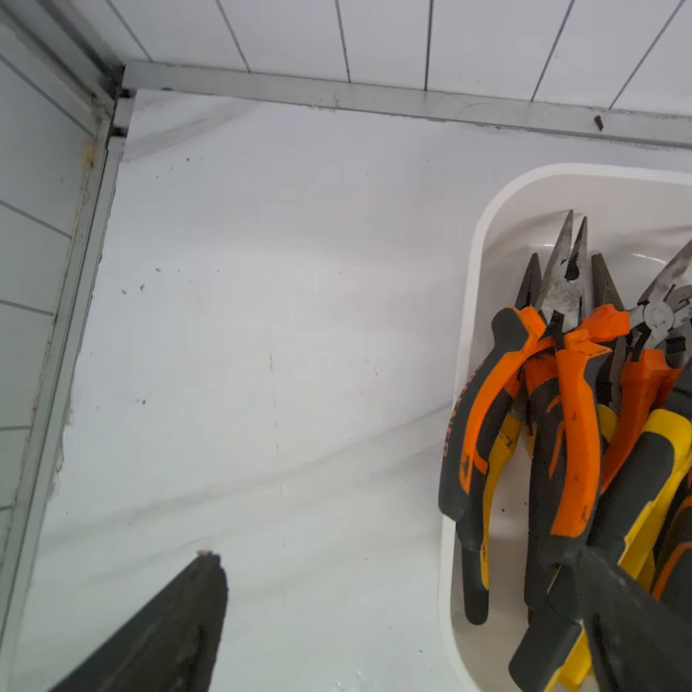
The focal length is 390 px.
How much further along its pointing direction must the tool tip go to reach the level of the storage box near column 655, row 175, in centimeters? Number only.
14.8
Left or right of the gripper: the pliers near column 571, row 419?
right
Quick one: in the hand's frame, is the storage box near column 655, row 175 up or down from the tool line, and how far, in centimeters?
up 7.2
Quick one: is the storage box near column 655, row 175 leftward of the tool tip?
no
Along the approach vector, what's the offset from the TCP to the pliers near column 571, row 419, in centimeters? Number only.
7.9
